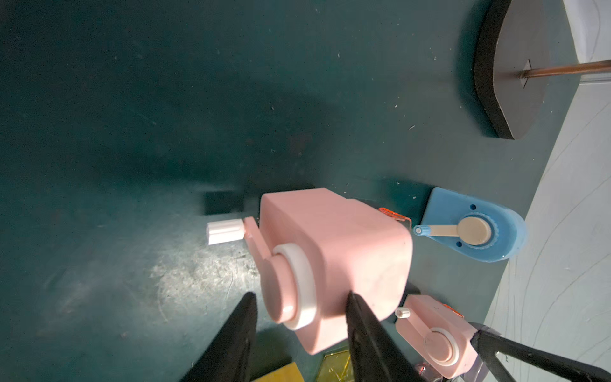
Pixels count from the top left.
> Does the point at (x=265, y=138) or the point at (x=131, y=86) sit farther from the camera?
The point at (x=265, y=138)
> Compare the point at (x=265, y=281) with the point at (x=484, y=144): which one is closer to the camera?
The point at (x=265, y=281)
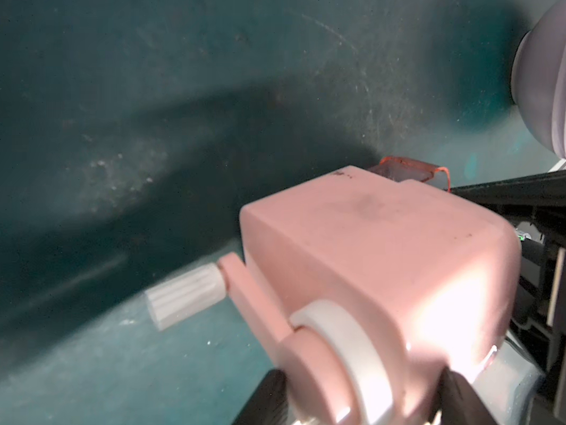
> Does the point at (x=469, y=146) or the point at (x=265, y=114) sit farther from the camera?
The point at (x=469, y=146)
> Compare the point at (x=28, y=66) with the point at (x=179, y=177): which one is closer to the camera?
The point at (x=28, y=66)
